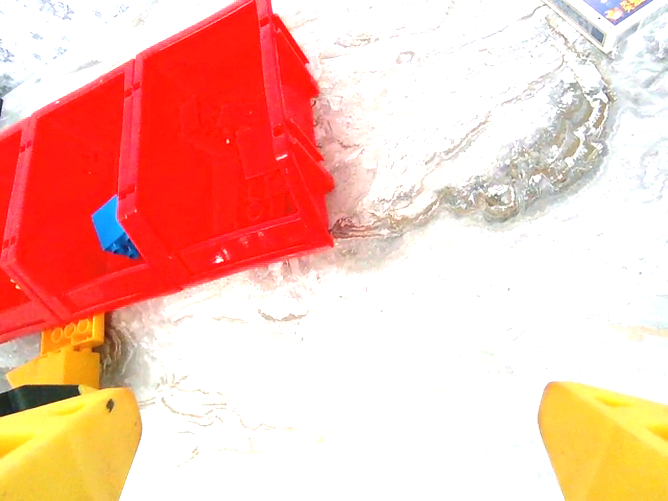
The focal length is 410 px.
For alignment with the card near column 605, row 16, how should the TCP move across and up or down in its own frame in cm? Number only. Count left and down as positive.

(-16.0, -9.6)

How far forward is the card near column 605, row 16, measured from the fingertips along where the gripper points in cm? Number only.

20.5

